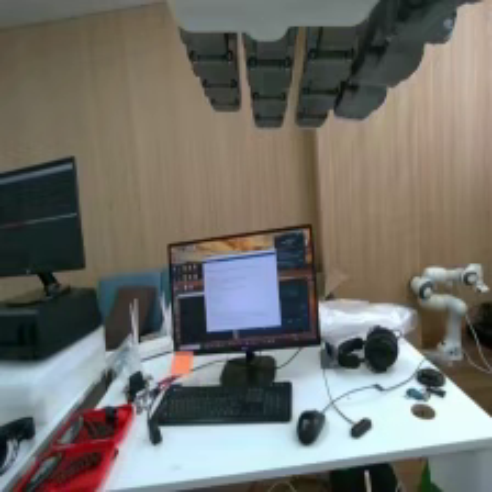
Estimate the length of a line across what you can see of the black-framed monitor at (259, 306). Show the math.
Real size ~ 51.3 cm
Edges: (174, 313), (317, 302)
Size in the image = sqrt((317 - 174)**2 + (313 - 302)**2) = 143 px
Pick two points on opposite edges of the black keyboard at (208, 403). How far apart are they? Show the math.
Real size ~ 41.4 cm
Edges: (161, 405), (290, 402)
Size in the image = sqrt((290 - 161)**2 + (405 - 402)**2) = 129 px
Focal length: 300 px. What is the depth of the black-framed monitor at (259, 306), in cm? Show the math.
Distance from the camera = focal length * real size / size in the image = 300 * 51.3 / 143 = 107.6 cm
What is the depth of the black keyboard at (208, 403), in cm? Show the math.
Distance from the camera = focal length * real size / size in the image = 300 * 41.4 / 129 = 96.3 cm
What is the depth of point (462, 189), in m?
2.506
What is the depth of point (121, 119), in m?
2.636
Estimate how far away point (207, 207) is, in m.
2.699
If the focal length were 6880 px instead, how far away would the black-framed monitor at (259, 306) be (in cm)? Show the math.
Distance from the camera = focal length * real size / size in the image = 6880 * 51.3 / 143 = 2468.1 cm
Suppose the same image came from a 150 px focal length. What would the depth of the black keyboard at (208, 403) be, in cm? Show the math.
Distance from the camera = focal length * real size / size in the image = 150 * 41.4 / 129 = 48.1 cm
